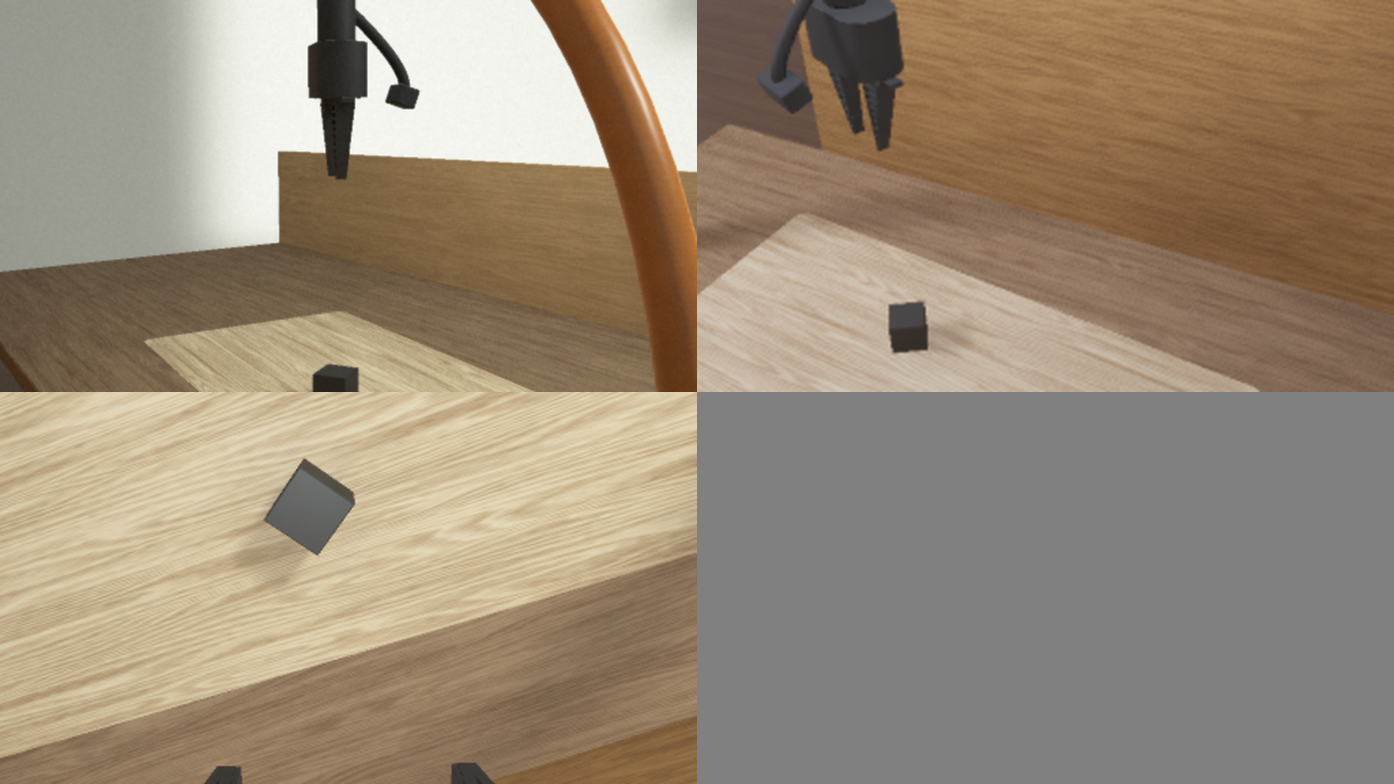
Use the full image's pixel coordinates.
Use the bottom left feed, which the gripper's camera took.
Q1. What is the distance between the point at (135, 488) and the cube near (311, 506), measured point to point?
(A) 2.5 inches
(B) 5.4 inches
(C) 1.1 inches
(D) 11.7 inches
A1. (B)

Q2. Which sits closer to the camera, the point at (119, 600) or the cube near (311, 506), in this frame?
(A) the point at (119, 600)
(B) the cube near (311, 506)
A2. (B)

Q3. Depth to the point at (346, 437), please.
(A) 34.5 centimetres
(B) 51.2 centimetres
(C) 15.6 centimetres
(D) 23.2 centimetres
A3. (A)

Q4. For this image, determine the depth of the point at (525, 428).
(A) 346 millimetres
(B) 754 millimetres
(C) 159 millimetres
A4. (A)

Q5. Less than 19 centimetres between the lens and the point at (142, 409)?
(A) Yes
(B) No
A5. (B)

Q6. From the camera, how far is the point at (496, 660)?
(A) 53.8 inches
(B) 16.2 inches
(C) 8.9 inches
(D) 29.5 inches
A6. (B)

